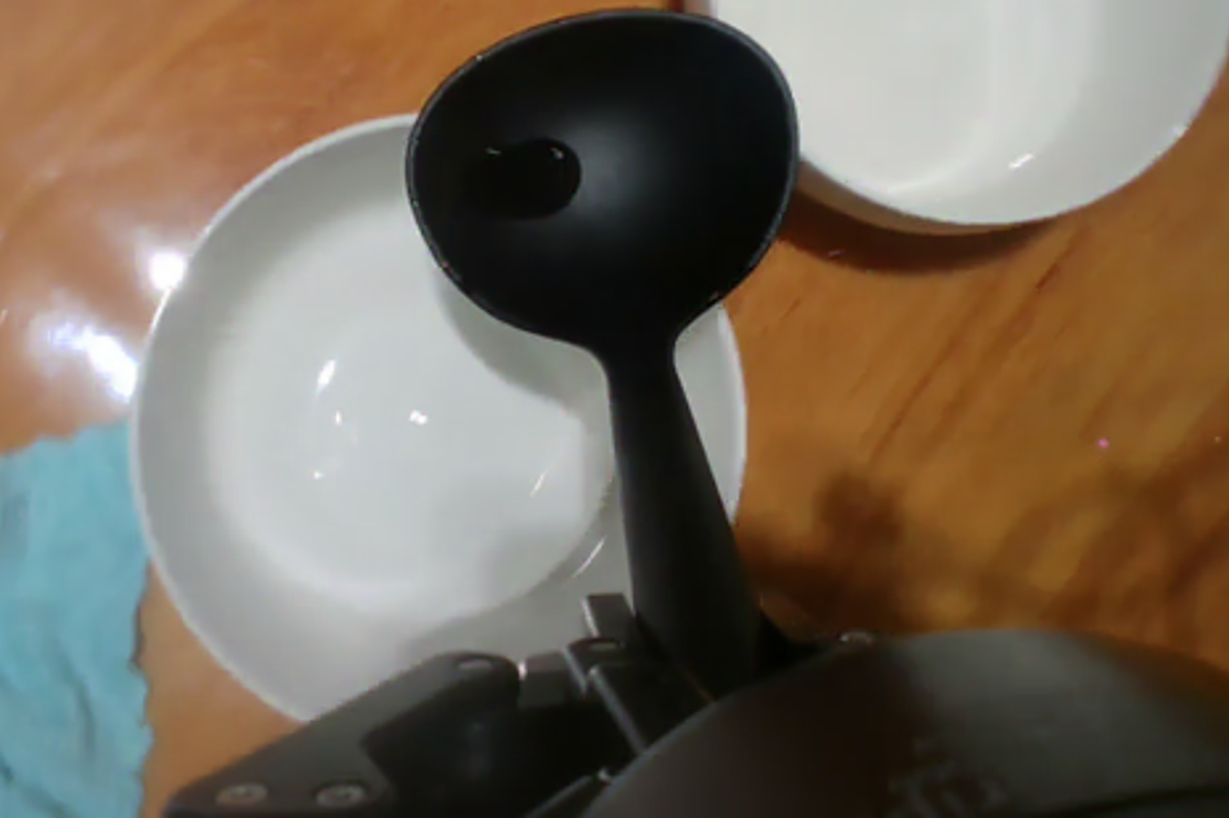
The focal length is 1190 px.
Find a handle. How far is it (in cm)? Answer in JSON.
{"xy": [695, 602], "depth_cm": 15.2}
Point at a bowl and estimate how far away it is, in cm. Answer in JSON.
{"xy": [989, 9], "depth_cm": 44.8}
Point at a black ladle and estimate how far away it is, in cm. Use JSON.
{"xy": [602, 160], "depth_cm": 23.8}
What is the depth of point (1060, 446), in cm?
46.3
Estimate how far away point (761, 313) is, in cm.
45.0
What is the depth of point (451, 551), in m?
0.42
